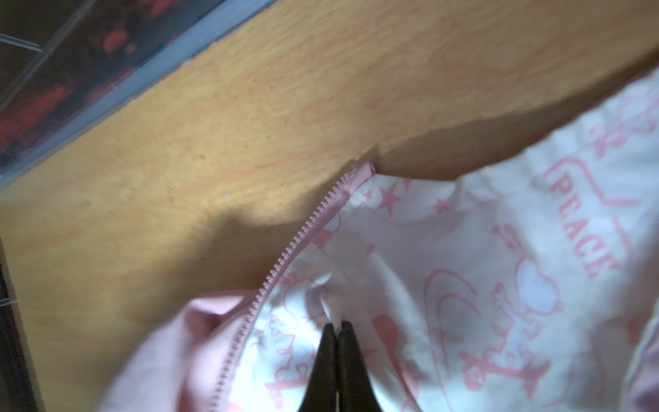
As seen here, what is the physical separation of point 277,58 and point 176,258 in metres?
0.18

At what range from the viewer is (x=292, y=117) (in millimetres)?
150

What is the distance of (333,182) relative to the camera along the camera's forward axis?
0.14 meters

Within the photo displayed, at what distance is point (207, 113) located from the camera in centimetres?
17.8

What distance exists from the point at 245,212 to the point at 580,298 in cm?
18.9

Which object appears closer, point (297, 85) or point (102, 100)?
point (297, 85)

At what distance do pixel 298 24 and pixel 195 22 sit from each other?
0.338 feet

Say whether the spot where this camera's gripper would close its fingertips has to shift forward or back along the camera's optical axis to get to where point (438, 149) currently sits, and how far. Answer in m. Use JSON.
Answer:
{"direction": "forward", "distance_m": 0.025}

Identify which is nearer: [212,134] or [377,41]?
[377,41]

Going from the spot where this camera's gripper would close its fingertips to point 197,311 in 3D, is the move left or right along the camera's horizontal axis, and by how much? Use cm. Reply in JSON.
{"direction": "left", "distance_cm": 7.6}

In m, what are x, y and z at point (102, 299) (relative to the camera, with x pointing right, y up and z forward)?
(-0.276, -0.106, 0.271)

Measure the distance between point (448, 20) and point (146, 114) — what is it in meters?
0.24

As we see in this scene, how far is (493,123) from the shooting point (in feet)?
0.36

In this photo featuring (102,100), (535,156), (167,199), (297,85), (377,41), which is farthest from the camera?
(102,100)

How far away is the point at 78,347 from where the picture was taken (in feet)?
1.01

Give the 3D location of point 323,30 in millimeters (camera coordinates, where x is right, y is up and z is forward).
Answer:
(-8, 97, 137)

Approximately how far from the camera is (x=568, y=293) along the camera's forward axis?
0.10 m

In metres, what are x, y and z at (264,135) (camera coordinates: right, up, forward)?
(-0.050, 0.045, 0.160)

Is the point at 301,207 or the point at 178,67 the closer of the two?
the point at 301,207

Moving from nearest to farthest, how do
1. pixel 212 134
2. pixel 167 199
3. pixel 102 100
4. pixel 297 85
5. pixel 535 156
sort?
1. pixel 535 156
2. pixel 297 85
3. pixel 212 134
4. pixel 167 199
5. pixel 102 100

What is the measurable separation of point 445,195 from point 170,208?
22.4 centimetres

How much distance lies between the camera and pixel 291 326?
11.4 cm

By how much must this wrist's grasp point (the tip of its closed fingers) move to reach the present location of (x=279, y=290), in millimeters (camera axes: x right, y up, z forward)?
(-29, 8, 26)

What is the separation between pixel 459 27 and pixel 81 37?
27.2cm

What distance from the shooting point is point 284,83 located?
0.15 m

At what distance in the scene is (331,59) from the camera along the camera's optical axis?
0.14m

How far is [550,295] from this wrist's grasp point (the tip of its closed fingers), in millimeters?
95
